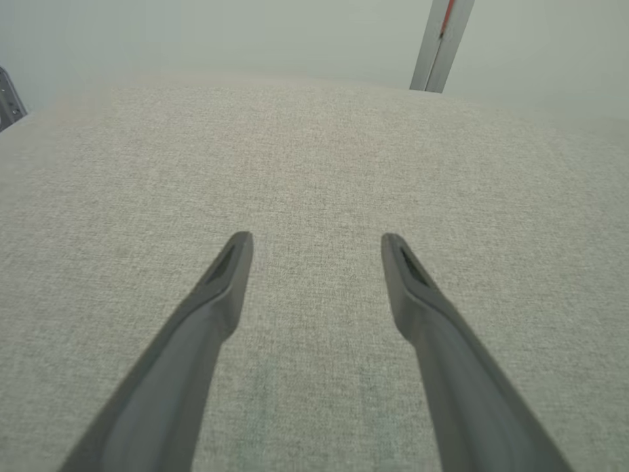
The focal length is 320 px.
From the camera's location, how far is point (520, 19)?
0.601 metres

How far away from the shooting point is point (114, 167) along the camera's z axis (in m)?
0.237

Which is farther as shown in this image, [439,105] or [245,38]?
[245,38]

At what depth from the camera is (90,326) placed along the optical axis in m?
0.155

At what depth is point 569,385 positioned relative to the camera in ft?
0.515

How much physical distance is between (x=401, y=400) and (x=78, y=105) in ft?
1.293

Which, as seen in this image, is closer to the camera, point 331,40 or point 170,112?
point 170,112

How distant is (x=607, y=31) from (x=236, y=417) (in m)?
0.916

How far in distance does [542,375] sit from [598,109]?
848 mm

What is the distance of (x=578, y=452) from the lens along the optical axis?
0.462 ft

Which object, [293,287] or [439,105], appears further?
[439,105]

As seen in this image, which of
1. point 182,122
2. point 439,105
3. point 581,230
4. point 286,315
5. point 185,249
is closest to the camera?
point 286,315

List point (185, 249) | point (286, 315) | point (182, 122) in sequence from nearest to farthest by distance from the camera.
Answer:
1. point (286, 315)
2. point (185, 249)
3. point (182, 122)

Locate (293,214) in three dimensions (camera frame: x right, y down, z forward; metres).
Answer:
(-0.013, -0.015, 0.213)

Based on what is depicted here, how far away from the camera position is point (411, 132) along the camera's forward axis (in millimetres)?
302

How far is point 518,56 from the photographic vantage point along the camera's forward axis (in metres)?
0.647

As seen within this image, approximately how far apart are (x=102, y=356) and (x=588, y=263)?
0.930 feet

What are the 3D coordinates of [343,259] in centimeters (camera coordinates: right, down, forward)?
(1.7, 1.3, 19.2)

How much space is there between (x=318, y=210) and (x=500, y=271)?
0.118 meters

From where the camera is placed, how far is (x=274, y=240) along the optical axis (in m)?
0.196

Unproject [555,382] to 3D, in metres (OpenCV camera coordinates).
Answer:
(0.118, 0.072, 0.157)

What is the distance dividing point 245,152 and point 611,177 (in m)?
0.321

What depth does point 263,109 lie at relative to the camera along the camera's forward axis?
0.317 meters
